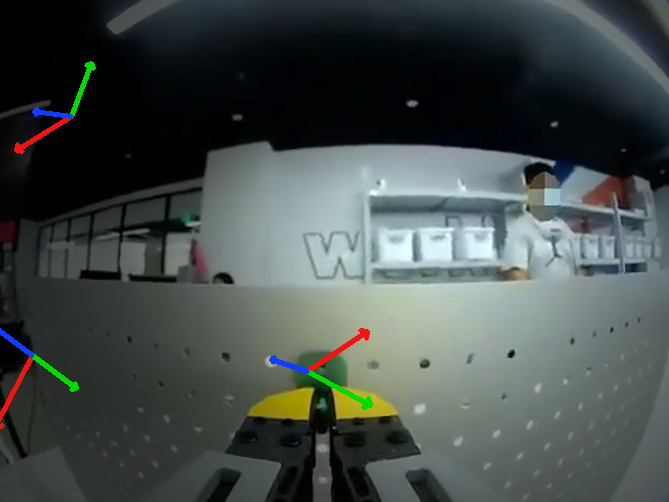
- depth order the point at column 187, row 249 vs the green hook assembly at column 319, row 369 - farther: the point at column 187, row 249
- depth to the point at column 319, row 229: 270 cm
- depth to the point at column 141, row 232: 341 cm
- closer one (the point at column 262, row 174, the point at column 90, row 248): the point at column 262, row 174
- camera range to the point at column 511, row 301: 12 cm
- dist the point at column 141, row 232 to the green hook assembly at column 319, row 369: 442 cm
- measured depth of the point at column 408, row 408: 12 cm
